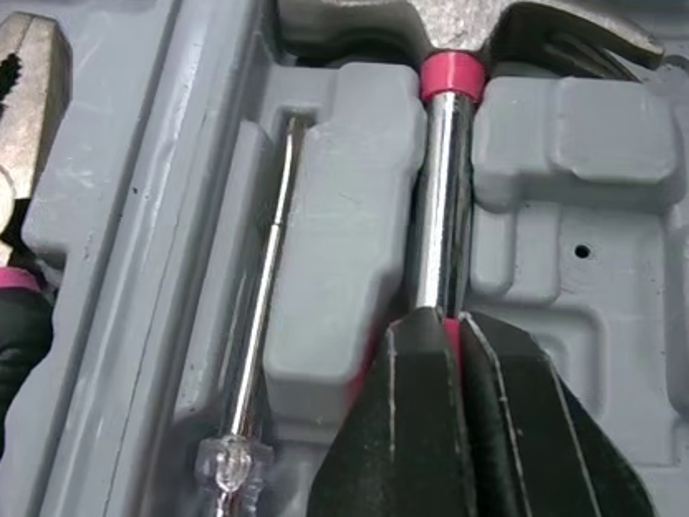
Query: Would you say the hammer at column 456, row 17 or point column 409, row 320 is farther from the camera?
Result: hammer at column 456, row 17
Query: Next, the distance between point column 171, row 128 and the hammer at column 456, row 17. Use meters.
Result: 0.057
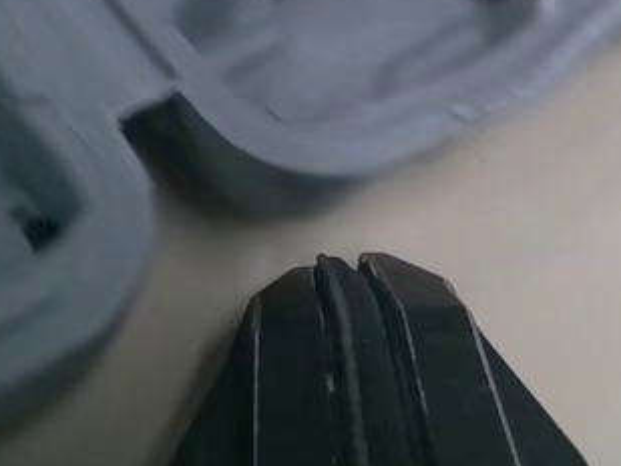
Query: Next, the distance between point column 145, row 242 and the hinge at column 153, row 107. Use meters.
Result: 0.018
